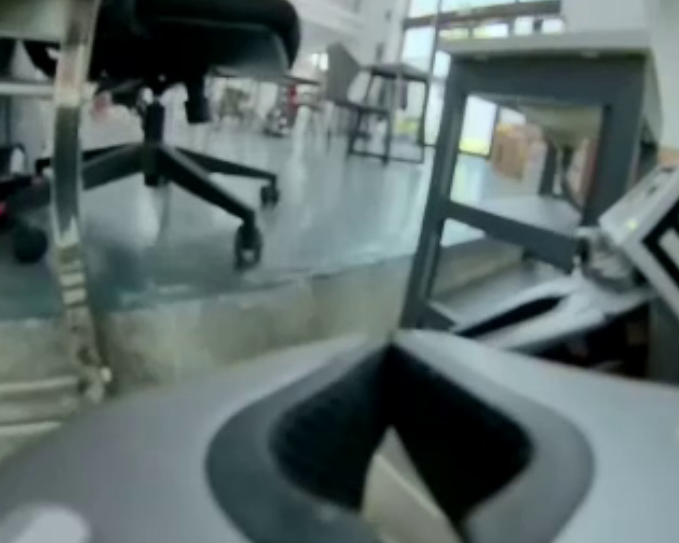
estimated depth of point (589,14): 2.42 meters
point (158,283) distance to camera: 0.47 meters
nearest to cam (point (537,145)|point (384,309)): Point (384,309)
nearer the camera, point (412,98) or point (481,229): Point (481,229)
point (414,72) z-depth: 2.01 meters
